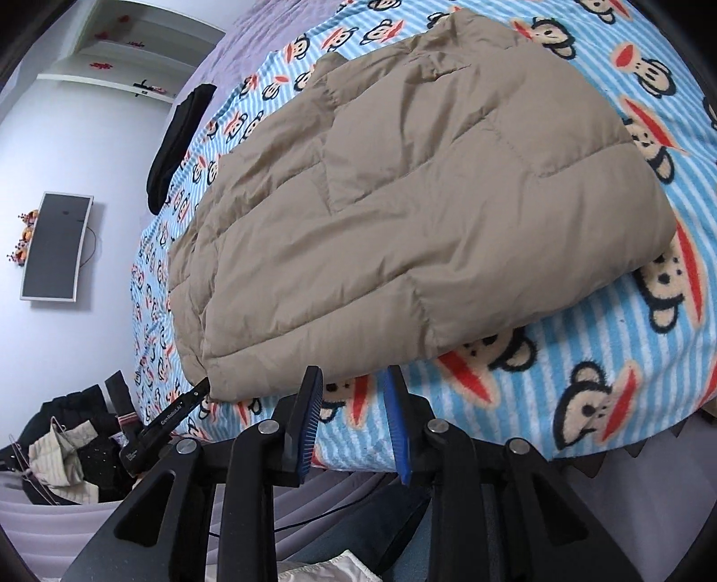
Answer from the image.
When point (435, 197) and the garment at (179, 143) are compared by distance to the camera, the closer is point (435, 197).
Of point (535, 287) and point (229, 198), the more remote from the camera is point (229, 198).
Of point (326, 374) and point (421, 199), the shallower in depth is point (421, 199).
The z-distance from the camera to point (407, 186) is 15.2 centimeters.
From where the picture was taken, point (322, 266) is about 17.3 centimeters away.
